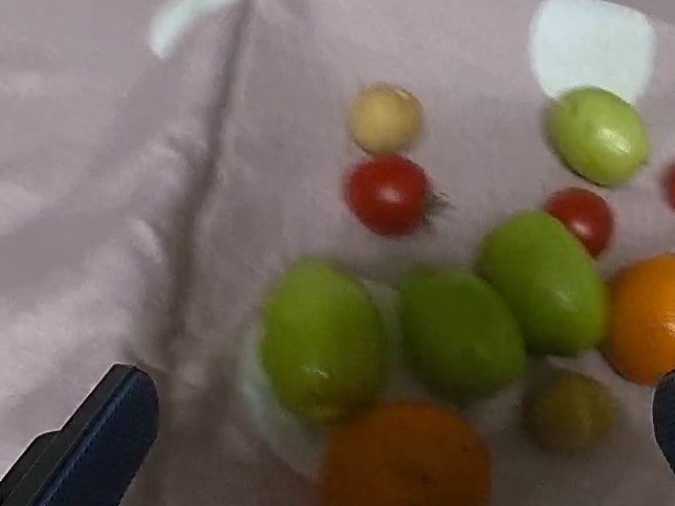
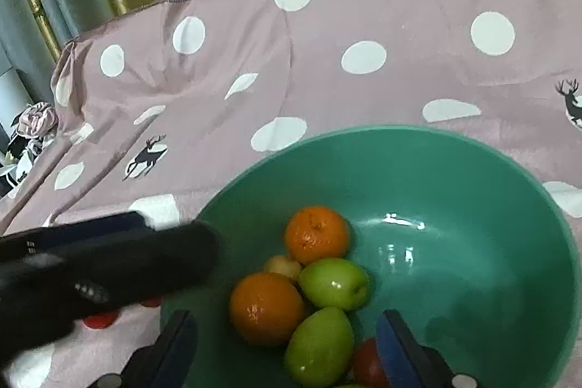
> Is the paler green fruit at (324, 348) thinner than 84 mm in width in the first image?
yes
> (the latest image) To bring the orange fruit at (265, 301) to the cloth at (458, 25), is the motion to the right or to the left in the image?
right
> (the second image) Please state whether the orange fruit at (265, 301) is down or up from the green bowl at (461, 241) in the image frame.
down
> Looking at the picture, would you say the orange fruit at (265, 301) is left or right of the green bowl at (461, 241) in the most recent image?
left
